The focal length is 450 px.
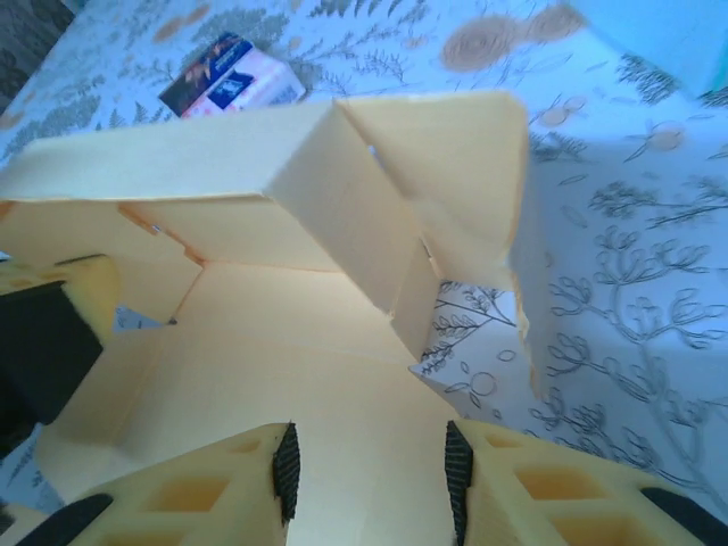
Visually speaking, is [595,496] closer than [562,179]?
Yes

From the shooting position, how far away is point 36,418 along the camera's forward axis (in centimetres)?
17.2

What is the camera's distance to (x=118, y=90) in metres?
0.442

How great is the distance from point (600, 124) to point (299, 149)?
15.4 cm

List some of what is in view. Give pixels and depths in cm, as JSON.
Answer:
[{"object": "paper box", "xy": [273, 341], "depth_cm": 21.4}]

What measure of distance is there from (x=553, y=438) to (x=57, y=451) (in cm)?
25.1

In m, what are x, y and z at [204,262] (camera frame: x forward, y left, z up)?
(0.262, 0.096, 0.006)

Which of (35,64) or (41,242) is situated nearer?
(41,242)

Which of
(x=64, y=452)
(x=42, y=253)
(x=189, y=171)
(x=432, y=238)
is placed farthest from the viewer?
(x=64, y=452)

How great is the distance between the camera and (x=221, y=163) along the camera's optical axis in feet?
0.364

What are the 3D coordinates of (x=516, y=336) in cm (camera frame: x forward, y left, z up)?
(16.8, -5.7, -2.4)

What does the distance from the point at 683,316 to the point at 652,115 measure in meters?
0.091

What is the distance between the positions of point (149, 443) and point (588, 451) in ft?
0.642

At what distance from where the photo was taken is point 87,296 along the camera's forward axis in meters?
0.180

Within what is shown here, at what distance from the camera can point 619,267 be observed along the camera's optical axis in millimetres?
163

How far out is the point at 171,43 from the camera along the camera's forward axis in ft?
1.450

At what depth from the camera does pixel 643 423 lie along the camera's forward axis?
0.454 feet

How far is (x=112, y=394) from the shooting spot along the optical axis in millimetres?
242
